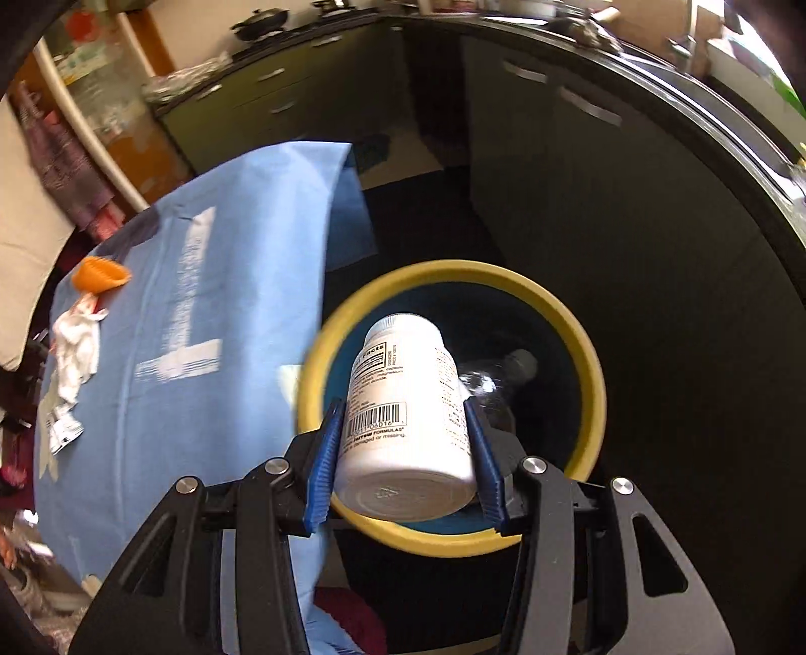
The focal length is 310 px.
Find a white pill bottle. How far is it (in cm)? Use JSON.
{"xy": [404, 465], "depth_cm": 7.9}
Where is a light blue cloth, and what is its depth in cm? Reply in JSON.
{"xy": [219, 303], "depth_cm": 22.8}
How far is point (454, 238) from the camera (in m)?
1.091
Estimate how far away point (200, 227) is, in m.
0.285
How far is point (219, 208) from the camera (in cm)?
28.5
